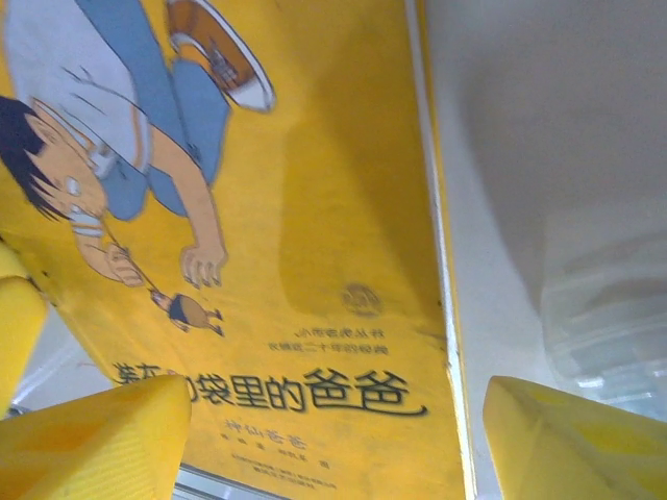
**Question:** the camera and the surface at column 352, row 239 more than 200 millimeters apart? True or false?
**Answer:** false

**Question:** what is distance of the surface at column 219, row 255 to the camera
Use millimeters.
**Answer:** The surface at column 219, row 255 sits about 102 millimeters away.

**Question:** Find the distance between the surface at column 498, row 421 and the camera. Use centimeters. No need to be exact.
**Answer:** Looks like 9 centimeters.

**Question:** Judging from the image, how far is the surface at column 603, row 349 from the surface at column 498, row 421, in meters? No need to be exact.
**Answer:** ~0.03 meters

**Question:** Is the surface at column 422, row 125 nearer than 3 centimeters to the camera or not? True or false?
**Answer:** false

